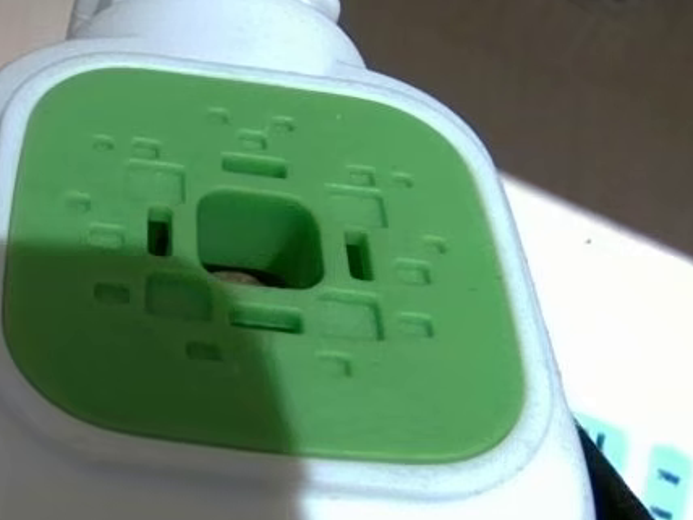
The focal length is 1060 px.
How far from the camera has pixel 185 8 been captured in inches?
4.30

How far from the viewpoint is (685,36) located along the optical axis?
458mm

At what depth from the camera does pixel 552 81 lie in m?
0.431

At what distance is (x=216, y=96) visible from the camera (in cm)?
9.1

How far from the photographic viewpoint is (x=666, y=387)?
41.1 centimetres

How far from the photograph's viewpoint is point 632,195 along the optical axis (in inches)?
16.90

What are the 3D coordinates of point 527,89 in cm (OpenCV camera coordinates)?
(6.4, -6.3, 42.5)

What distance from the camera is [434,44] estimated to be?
41.6cm

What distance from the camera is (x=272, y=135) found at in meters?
0.091

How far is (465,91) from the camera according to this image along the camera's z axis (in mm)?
416

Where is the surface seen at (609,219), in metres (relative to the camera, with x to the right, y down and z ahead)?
(0.092, -0.014, 0.423)
